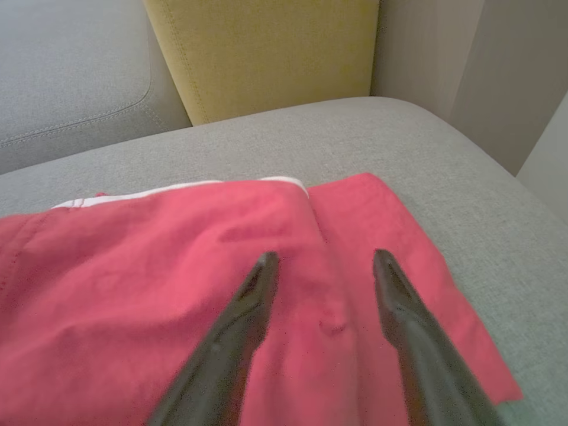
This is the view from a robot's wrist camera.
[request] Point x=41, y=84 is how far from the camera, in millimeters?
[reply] 498
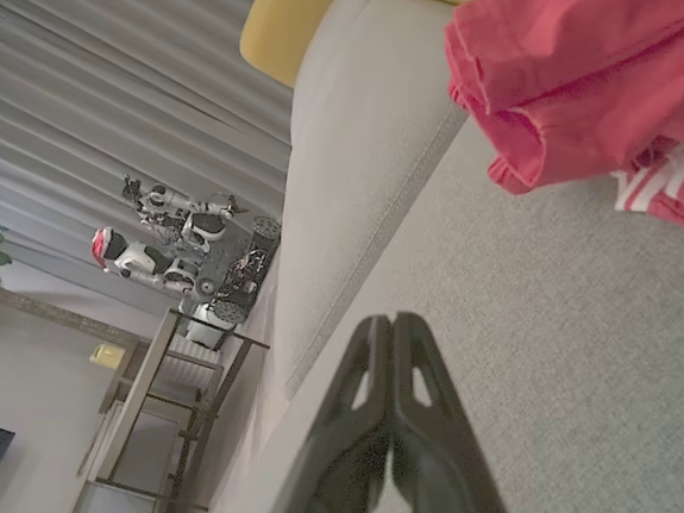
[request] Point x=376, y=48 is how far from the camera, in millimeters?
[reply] 1058
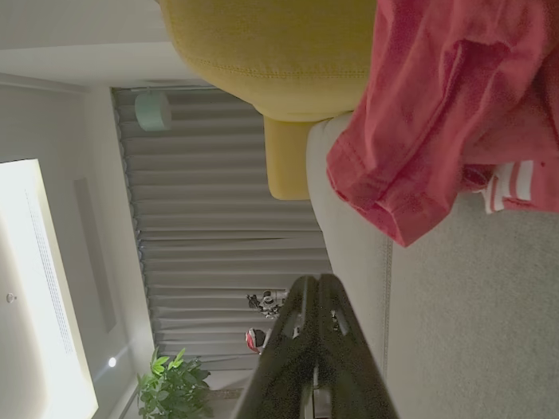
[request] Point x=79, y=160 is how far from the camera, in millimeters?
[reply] 3741
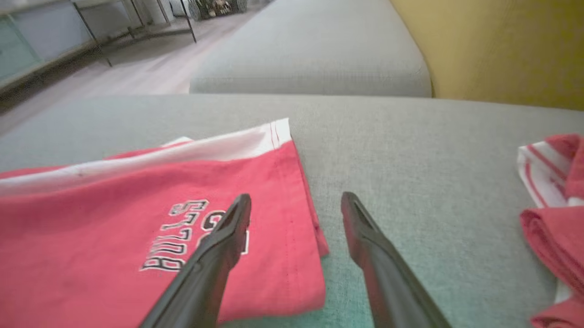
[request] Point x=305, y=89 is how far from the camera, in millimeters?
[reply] 467
